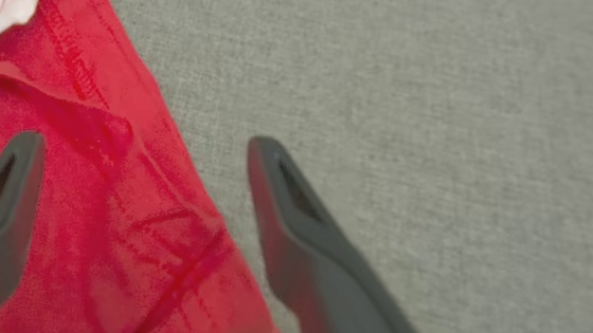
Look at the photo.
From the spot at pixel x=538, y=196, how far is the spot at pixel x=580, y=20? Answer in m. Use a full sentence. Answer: The distance separating the spot at pixel x=538, y=196 and the spot at pixel x=580, y=20 is roughly 0.086 m.
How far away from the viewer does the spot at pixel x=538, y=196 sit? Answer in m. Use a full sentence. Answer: The image puts the spot at pixel x=538, y=196 at a depth of 0.176 m.
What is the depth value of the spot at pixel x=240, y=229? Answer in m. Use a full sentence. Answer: The camera depth at the spot at pixel x=240, y=229 is 0.145 m.
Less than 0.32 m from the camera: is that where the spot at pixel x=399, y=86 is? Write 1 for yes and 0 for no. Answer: 1
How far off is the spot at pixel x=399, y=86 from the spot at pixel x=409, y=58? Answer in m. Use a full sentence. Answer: Measured in 3D, the distance from the spot at pixel x=409, y=58 to the spot at pixel x=399, y=86 is 0.013 m.
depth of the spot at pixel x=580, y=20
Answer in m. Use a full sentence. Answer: Along the camera's viewing axis, the spot at pixel x=580, y=20 is 0.222 m out.
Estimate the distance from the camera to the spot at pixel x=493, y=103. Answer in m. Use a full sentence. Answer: From the viewpoint of this photo, the spot at pixel x=493, y=103 is 0.189 m away.
